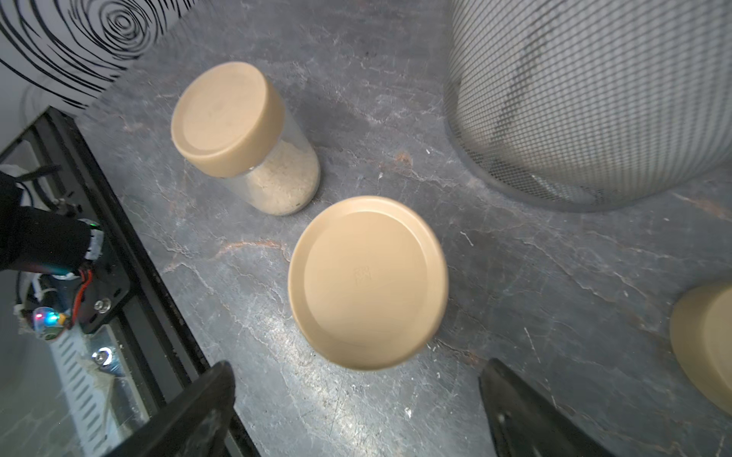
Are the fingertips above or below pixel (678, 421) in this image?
above
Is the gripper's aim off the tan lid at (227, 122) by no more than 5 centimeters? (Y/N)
N
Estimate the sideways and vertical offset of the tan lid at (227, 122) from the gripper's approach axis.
left: 3.7 inches, up: 2.7 inches
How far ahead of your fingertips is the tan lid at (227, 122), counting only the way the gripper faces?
5.1 inches
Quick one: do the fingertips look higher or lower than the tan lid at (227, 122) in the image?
lower
